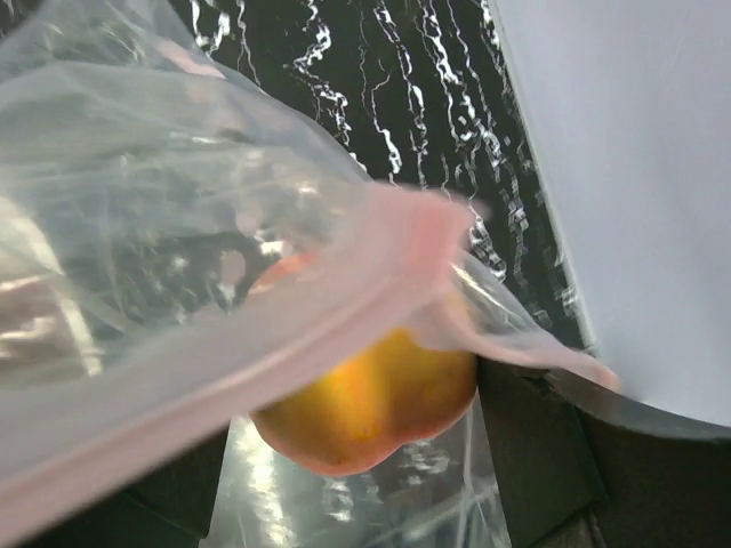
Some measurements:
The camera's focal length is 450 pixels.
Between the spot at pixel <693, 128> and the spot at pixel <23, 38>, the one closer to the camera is the spot at pixel <23, 38>.
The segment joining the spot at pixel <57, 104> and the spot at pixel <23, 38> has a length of six centimetres.
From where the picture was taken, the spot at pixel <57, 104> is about thirty-eight centimetres away.
